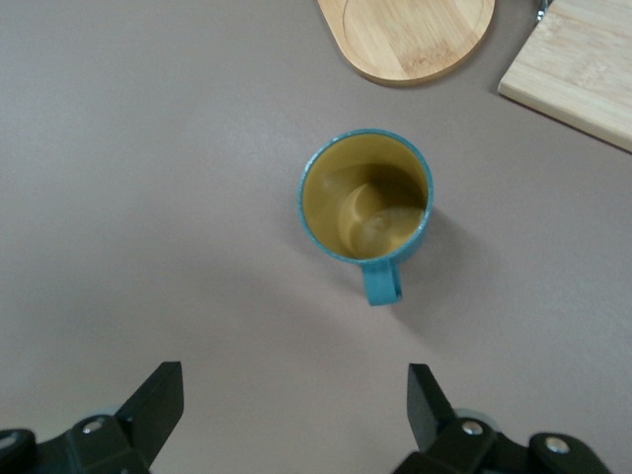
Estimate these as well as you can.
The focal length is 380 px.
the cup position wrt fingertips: right 4.9 cm, then up 9.1 cm, then forward 16.8 cm
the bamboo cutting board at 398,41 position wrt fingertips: right 7.9 cm, then up 22.1 cm, then forward 18.9 cm
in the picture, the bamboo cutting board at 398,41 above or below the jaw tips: above
